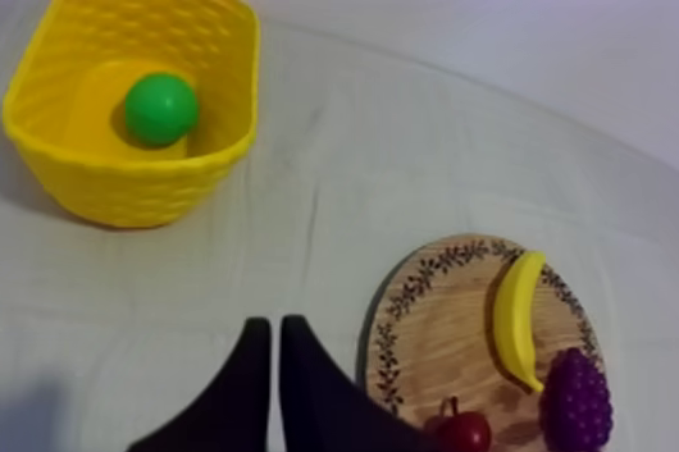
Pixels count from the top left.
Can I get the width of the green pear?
6.8cm
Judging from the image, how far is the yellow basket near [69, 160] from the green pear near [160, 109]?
12.9cm
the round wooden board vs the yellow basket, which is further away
the round wooden board
